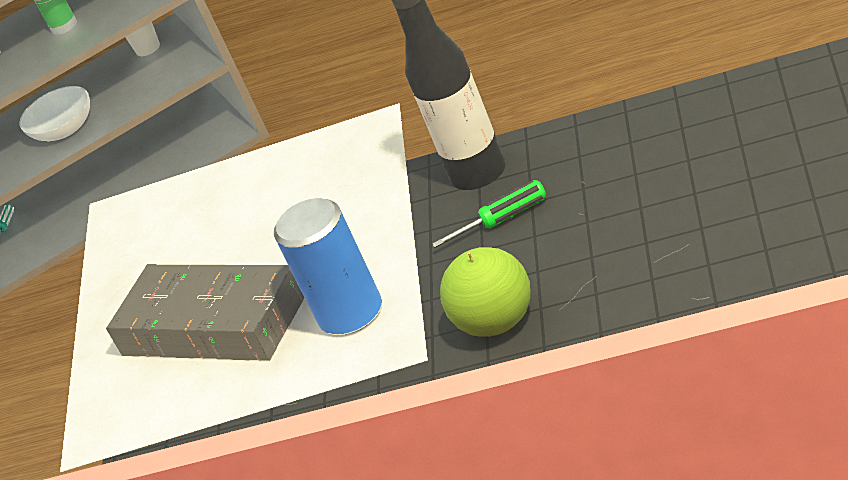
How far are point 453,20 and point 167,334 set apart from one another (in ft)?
6.153

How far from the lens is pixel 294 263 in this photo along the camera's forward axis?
1.763 meters

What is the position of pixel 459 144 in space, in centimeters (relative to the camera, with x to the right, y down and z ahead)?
(3.5, -9.4, 188.6)

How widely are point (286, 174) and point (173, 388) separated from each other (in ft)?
1.026

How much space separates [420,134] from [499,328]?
169.4 centimetres

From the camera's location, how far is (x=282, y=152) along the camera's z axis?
208.5 cm

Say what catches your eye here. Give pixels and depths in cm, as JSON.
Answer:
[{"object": "can", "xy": [328, 266], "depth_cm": 176.0}]

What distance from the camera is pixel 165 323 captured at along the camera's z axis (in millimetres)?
1855

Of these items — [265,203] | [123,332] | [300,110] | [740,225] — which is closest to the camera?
[740,225]

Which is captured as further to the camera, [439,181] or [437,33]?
[439,181]

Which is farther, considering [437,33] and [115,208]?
[115,208]

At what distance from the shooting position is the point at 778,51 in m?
3.221

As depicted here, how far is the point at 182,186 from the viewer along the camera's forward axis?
6.889 feet

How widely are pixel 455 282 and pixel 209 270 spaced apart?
304mm

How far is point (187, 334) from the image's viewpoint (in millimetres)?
1840

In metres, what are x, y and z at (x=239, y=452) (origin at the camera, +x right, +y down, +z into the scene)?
(-0.119, 0.137, 1.234)

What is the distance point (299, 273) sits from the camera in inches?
69.72

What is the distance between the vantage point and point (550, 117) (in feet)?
10.810
